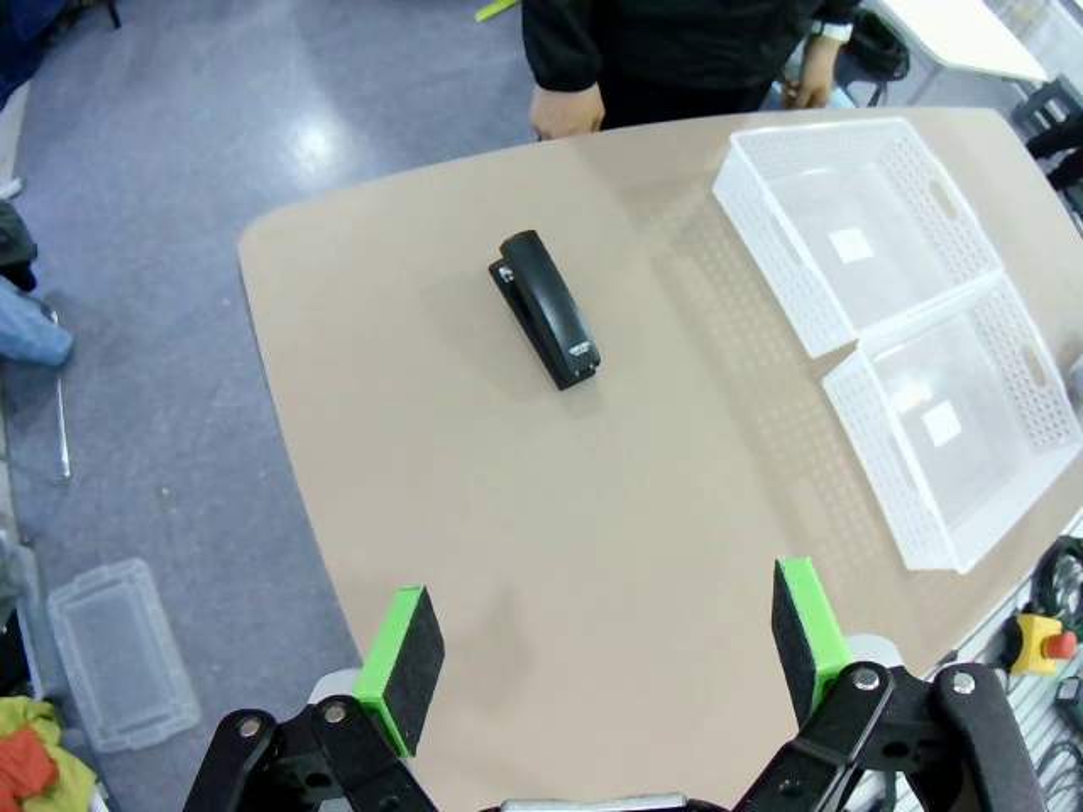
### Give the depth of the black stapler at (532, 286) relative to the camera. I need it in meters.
0.436 m from the camera.

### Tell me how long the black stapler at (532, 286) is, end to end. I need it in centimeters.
Somewhere around 11.6 cm.

